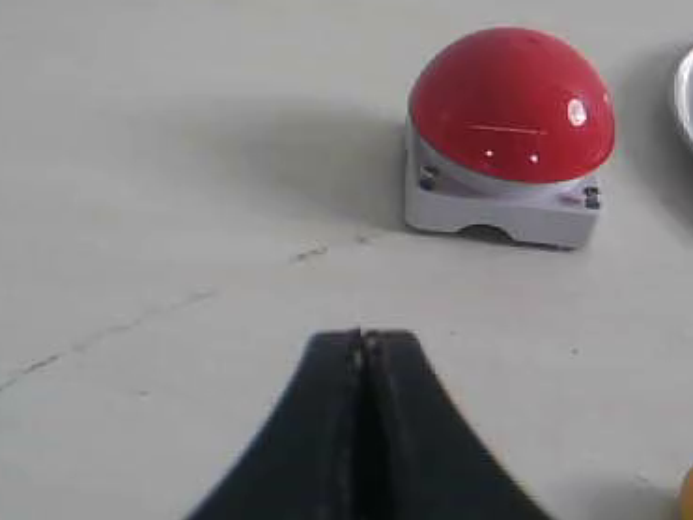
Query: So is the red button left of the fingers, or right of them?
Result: right
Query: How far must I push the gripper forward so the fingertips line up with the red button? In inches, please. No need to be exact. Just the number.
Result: 10
